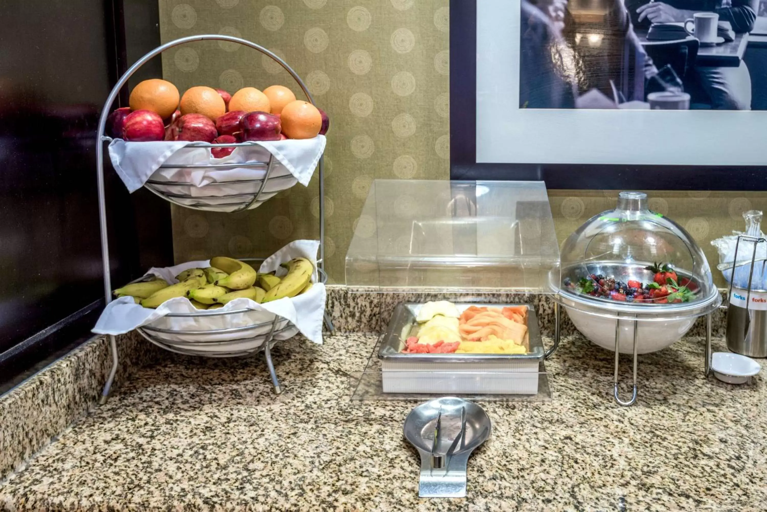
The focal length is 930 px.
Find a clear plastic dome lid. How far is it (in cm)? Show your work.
Pixel: (634, 261)
Edge pixels: (561, 248), (711, 275)
Apparent size = sqrt((711 - 561)^2 + (275 - 248)^2) = 152 px
Physical size: about 25.2 cm
Depth = focal length * physical size / apparent size = 930 * 25.2 / 152 = 154.2 cm
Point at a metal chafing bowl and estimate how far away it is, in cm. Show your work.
Pixel: (409, 322)
Edge pixels: (383, 338), (542, 342)
Apparent size = sqrt((542 - 383)^2 + (342 - 338)^2) = 159 px
Physical size: about 26.0 cm
Depth = focal length * physical size / apparent size = 930 * 26.0 / 159 = 152.1 cm
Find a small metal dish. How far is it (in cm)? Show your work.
Pixel: (446, 443)
Edge pixels: (436, 497), (453, 397)
Apparent size = sqrt((453 - 436)^2 + (497 - 397)^2) = 101 px
Physical size: about 14.2 cm
Depth = focal length * physical size / apparent size = 930 * 14.2 / 101 = 130.8 cm
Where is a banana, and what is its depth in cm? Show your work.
Pixel: (172, 292)
Edge pixels: (141, 305), (204, 279)
Apparent size = sqrt((204 - 141)^2 + (305 - 279)^2) = 68 px
Physical size: about 10.9 cm
Depth = focal length * physical size / apparent size = 930 * 10.9 / 68 = 149.1 cm
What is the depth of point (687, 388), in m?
1.479
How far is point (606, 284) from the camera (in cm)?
148.3
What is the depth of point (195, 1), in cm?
171.5
